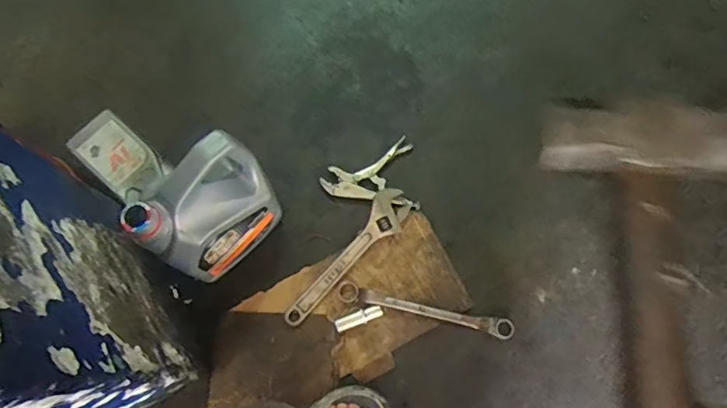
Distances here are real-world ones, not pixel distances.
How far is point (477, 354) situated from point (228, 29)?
35.89 inches

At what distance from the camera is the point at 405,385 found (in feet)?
2.903

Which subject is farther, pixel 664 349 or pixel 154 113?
pixel 154 113

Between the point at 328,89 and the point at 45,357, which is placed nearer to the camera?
the point at 45,357

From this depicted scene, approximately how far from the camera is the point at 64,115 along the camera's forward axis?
3.802 ft

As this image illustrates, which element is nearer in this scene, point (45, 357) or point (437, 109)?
point (45, 357)

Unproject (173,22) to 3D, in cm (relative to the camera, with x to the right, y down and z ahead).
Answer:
(-41.4, -39.8, 117.2)

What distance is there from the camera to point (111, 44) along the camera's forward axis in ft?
3.589

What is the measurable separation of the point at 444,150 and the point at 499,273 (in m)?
0.254

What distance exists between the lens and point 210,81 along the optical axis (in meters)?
1.274

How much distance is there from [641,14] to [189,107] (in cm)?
103.5

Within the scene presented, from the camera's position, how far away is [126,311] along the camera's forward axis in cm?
67.0

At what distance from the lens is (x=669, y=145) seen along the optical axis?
0.291m

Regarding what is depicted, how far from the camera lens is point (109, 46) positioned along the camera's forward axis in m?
1.089

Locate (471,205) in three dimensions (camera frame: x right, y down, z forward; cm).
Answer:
(21.5, 0.2, 107.5)

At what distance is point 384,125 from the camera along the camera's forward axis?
39.43 inches

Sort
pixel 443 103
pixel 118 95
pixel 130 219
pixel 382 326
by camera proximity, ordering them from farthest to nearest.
pixel 118 95 → pixel 443 103 → pixel 382 326 → pixel 130 219

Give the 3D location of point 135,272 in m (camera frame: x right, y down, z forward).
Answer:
(-0.338, 0.102, 0.796)

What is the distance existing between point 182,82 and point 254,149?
17.31 inches

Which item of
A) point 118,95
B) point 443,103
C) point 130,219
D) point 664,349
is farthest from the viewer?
point 118,95

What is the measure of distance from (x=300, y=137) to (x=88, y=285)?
0.492 metres

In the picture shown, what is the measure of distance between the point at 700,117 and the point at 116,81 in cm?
115.4

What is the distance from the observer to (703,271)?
36.61 inches
